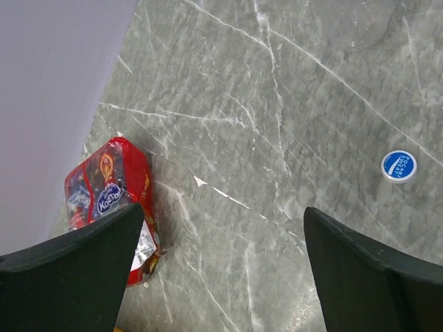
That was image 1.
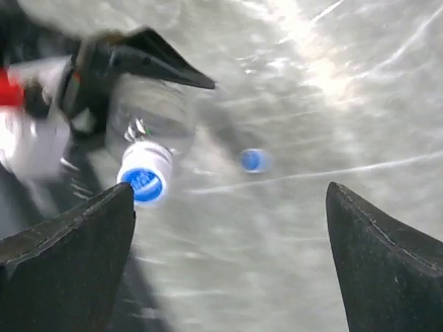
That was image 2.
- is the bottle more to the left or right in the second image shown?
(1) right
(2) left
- (2)
